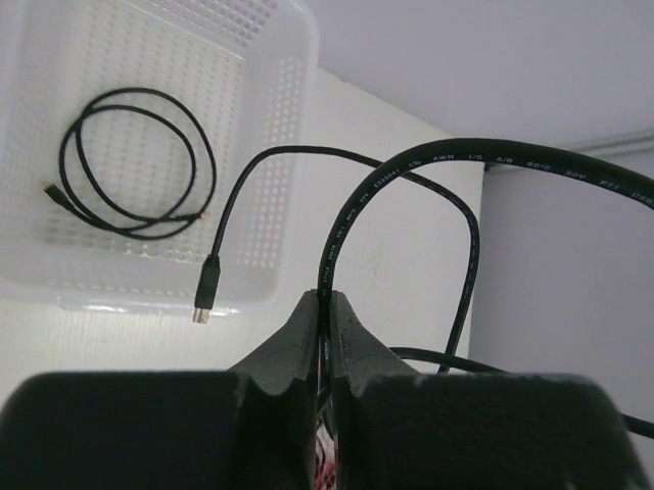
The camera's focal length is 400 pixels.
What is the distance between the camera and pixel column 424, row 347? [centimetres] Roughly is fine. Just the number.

73

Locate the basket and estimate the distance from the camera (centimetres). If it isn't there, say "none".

column 271, row 102, 47 centimeters

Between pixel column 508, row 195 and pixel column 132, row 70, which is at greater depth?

pixel column 508, row 195

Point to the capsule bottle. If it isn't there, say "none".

none

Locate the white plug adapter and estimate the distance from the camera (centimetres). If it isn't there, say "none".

none

